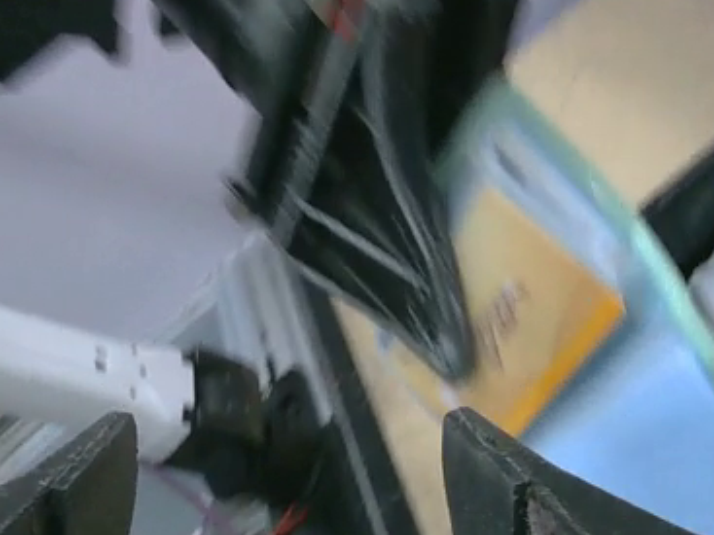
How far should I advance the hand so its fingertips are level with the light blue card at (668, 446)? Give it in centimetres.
1.9 cm
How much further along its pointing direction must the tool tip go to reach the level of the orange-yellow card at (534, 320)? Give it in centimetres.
6.2 cm
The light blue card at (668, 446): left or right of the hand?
right
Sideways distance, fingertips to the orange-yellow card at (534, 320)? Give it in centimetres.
7.1 cm to the right
